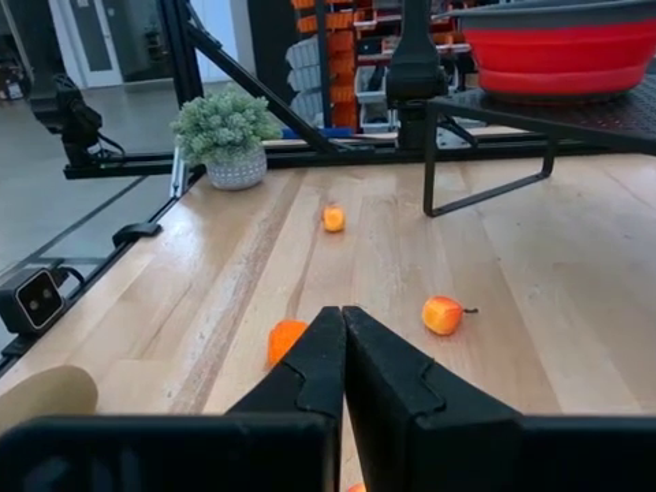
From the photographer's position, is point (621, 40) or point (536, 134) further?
point (536, 134)

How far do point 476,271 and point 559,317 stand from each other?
0.088 meters

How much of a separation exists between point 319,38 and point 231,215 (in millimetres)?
2329

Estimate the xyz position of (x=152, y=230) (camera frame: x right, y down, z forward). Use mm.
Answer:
(-229, -20, 560)

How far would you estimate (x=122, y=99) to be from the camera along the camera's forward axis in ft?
16.527

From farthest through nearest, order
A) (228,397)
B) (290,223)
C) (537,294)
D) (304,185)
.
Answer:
(304,185), (290,223), (537,294), (228,397)

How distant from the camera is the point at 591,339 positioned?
1.124ft

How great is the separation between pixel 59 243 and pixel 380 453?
113.02 inches

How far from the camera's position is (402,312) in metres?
0.384

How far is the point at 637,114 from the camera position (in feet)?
1.221

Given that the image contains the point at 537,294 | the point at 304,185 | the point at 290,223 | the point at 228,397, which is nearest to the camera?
the point at 228,397

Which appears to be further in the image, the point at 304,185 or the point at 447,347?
the point at 304,185

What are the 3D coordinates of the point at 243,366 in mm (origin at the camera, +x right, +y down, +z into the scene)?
(-66, 94, 338)

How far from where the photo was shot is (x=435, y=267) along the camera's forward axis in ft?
1.458

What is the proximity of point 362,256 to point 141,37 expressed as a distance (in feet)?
18.500

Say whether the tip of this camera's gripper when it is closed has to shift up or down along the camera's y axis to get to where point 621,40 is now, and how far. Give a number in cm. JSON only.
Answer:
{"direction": "up", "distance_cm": 18.1}

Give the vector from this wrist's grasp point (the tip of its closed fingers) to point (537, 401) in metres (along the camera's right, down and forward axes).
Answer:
(0.133, 0.081, 0.185)

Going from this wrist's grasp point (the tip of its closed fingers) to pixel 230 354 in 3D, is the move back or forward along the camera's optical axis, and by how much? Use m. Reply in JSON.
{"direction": "forward", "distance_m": 0.242}

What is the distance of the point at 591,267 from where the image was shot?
42.6 centimetres

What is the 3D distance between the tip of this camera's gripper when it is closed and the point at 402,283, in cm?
32.2

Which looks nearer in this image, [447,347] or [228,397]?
[228,397]

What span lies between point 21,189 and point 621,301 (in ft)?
13.204

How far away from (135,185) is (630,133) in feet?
11.089

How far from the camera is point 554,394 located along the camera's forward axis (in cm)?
29.9

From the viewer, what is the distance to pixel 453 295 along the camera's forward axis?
402 mm

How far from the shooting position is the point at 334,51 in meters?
2.660

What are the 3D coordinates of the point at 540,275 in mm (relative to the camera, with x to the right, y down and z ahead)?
(195, 27, 420)
